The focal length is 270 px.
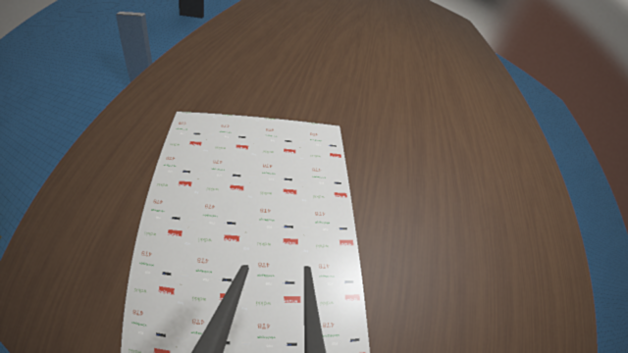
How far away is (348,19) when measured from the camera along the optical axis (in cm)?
59.7

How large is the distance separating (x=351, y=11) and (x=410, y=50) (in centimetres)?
21.4

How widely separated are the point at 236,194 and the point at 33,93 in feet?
7.390

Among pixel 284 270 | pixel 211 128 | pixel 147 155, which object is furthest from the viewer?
pixel 211 128

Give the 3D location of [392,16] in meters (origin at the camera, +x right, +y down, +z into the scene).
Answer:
(0.239, -0.492, 0.707)

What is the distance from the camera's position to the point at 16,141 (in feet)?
3.028

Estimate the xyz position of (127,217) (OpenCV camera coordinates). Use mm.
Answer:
(-180, 39, 215)

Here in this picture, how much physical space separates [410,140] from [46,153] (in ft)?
5.592

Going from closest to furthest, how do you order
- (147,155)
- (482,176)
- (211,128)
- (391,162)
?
(147,155) → (211,128) → (391,162) → (482,176)

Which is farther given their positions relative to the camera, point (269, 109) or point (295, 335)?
point (269, 109)

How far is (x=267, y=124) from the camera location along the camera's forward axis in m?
0.322

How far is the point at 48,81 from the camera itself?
123.6 centimetres

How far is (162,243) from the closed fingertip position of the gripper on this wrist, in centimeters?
12.9

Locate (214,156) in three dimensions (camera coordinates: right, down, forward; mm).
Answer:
(-107, -22, 278)

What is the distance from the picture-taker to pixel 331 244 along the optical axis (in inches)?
9.82

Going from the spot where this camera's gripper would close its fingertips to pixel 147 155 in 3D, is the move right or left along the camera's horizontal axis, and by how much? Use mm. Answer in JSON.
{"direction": "left", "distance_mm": 161}

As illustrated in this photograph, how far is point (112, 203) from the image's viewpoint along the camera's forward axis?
0.716 feet

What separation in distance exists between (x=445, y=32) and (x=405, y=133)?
0.674m

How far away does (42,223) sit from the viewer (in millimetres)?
180

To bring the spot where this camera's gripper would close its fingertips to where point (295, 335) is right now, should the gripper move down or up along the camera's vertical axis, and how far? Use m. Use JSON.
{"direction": "down", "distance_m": 0.076}

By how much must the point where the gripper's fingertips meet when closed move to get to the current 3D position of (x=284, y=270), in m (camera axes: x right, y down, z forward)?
(-0.004, 0.028, 0.074)

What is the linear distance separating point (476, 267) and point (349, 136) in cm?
22.6

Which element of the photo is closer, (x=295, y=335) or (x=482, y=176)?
(x=295, y=335)

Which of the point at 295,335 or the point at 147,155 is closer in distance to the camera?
the point at 295,335

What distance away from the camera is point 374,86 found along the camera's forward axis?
0.424 m

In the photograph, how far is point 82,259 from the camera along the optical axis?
0.179m

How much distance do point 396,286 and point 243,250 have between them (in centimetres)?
14.7
